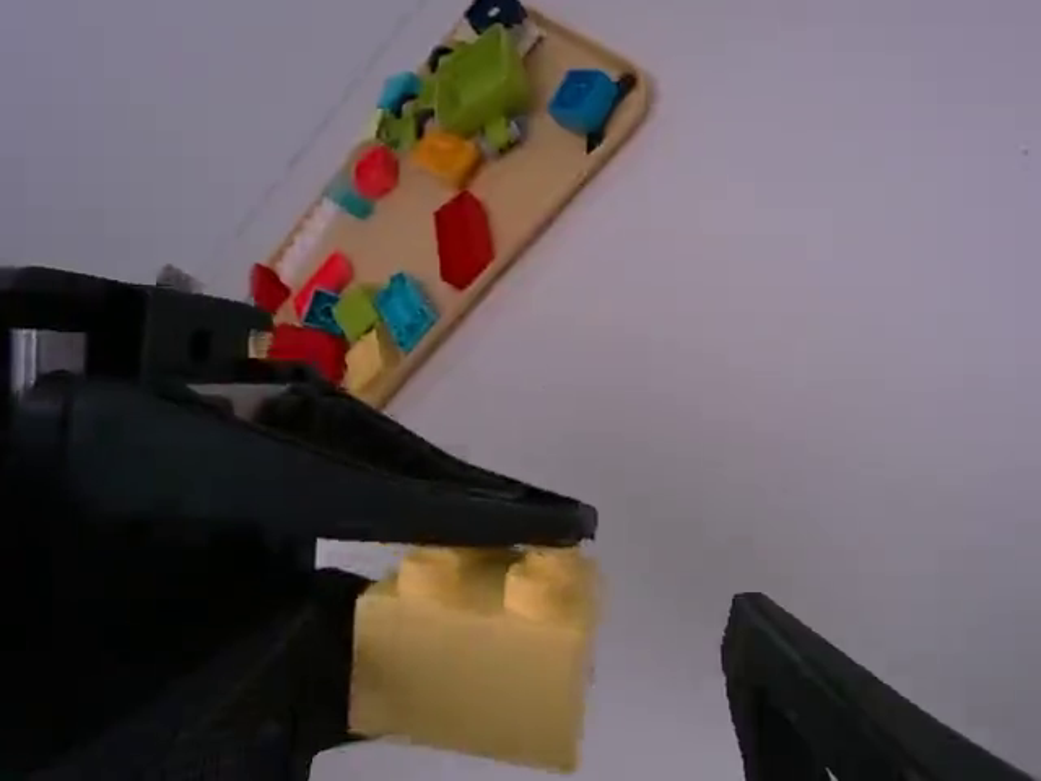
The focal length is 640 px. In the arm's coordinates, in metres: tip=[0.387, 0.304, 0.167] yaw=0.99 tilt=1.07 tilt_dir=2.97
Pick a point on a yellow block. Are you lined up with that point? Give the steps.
Yellow block: pixel (469, 674)
Spot straight below the gripper: (527, 631)
Offset right in the picture ≈ -0.003 m
Offset up in the picture ≈ -0.007 m
Picture right, in the arm's axes = (cos(yaw), sin(yaw)) = (cos(0.99), sin(0.99)) = (0.549, 0.836)
Picture up, in the arm's axes = (-sin(yaw), cos(yaw)) = (-0.836, 0.549)
Move = offset right · picture right + offset up · picture up = -0.003 · (0.549, 0.836) + (-0.007) · (-0.836, 0.549) = (0.004, -0.006) m
New position = tip + move = (0.387, 0.304) + (0.004, -0.006) = (0.391, 0.298) m
Distance to move = √(0.004² + (-0.006)²) = 0.007 m
Lined up (within 0.02 m)? 0.007 < 0.02, so yes
